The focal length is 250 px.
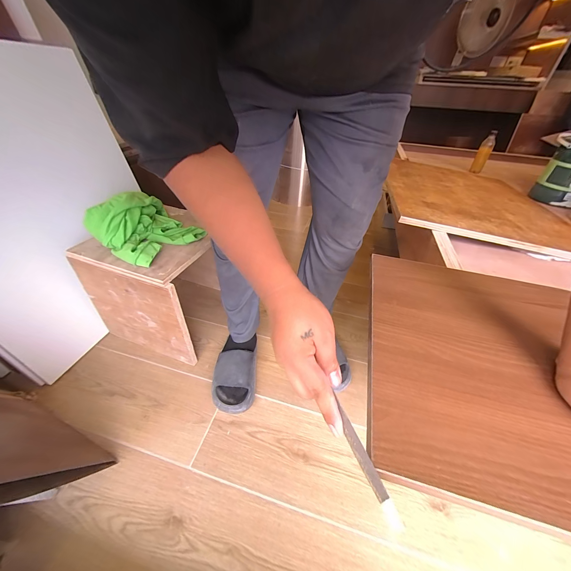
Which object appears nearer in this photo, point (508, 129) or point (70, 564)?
point (70, 564)

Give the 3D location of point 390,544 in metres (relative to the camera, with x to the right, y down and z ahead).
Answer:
(0.202, 0.501, 0.478)

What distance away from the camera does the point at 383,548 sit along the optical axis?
47.5 cm

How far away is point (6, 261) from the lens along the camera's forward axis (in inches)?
22.83

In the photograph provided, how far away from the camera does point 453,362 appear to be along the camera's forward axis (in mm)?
314

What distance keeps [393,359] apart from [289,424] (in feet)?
1.425

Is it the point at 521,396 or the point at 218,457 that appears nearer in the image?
the point at 521,396

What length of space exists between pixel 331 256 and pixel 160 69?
0.443m

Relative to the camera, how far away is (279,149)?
1.626 ft

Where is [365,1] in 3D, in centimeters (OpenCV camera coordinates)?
(6.0, -21.0, 18.4)

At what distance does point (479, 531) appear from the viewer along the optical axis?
490mm

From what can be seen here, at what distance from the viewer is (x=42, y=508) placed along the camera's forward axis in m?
0.487

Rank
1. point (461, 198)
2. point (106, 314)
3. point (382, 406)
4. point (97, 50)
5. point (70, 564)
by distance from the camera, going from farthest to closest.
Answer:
point (461, 198), point (106, 314), point (70, 564), point (382, 406), point (97, 50)

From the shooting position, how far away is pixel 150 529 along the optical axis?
475 mm

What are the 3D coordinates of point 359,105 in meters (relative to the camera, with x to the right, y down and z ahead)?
(0.119, -0.290, 0.398)

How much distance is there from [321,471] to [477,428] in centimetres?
42.6

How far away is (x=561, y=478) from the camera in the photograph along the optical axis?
0.225 m

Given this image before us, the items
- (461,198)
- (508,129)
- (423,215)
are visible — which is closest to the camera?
(423,215)

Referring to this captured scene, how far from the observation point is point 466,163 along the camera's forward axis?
55.29 inches

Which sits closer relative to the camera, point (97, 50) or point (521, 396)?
point (97, 50)

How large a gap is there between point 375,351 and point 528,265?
60.3 cm

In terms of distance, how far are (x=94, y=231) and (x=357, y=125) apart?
1.970 ft

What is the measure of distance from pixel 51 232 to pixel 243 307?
23.80 inches
